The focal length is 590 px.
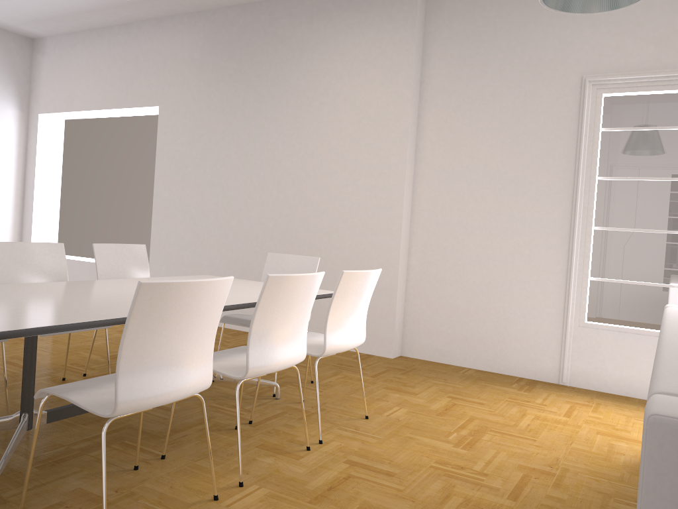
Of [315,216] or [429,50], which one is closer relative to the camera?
[429,50]

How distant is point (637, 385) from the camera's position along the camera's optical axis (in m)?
4.54

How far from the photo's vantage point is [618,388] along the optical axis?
15.1 feet

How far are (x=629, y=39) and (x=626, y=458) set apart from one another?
3.19 metres

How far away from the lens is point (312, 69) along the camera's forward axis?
586 cm

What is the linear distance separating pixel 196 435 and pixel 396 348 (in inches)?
105

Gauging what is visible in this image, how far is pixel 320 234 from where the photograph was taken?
5.79 meters

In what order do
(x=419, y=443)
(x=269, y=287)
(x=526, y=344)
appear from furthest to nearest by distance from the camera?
(x=526, y=344)
(x=419, y=443)
(x=269, y=287)

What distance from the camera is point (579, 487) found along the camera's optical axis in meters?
2.79

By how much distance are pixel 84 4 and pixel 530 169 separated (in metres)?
5.27

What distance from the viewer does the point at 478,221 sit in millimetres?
5188

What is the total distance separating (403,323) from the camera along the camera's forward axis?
553 centimetres

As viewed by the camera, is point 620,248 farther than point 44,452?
Yes

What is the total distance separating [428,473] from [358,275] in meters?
1.06

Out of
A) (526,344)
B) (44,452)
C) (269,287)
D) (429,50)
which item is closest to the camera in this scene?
(269,287)

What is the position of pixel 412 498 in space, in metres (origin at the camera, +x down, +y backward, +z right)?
(1.11, -2.55, 0.32)

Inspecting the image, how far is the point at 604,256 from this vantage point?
4723 mm

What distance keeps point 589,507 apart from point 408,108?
3.67 m

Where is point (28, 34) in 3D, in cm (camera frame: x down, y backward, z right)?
(-282, -795, -421)

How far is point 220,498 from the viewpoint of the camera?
2.42 metres

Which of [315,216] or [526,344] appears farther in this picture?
[315,216]

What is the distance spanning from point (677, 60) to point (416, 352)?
3194 millimetres

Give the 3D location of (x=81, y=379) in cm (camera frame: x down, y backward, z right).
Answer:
(94, -402, -176)
